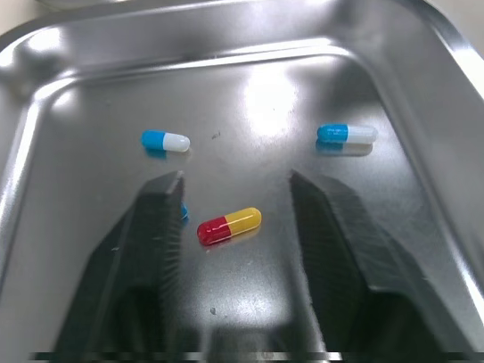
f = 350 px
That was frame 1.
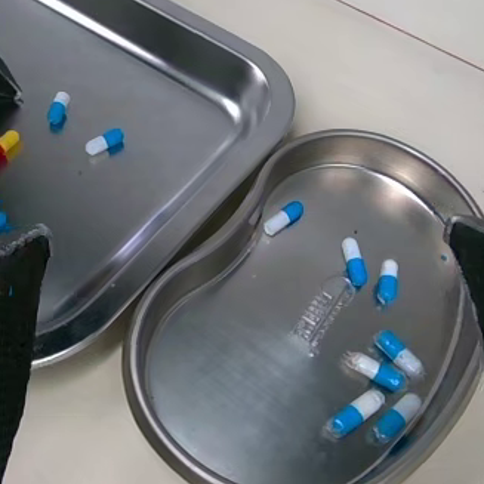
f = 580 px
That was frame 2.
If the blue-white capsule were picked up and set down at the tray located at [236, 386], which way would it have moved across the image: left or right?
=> left
